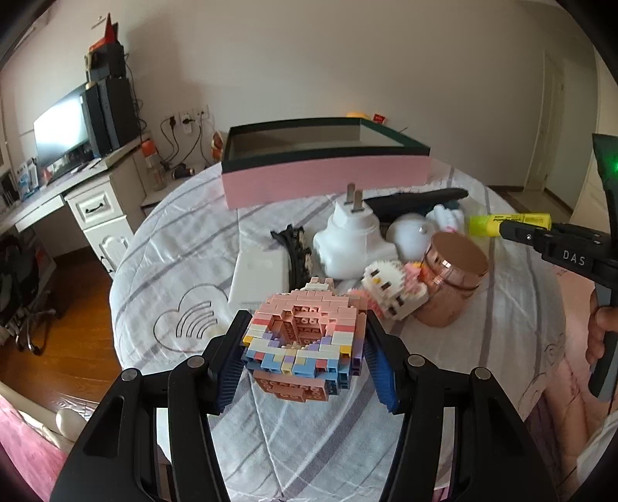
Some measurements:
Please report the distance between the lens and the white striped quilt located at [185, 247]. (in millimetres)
215 millimetres

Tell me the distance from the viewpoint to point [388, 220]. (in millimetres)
195 millimetres

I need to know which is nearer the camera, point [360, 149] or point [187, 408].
Point [187, 408]

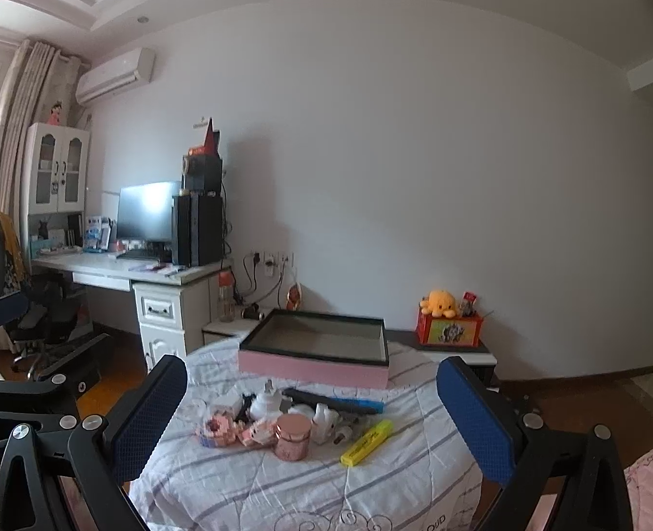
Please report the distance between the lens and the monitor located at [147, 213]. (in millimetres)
1587 millimetres

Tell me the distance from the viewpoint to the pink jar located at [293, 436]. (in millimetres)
314 millimetres

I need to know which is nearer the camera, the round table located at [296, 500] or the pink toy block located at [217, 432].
The round table

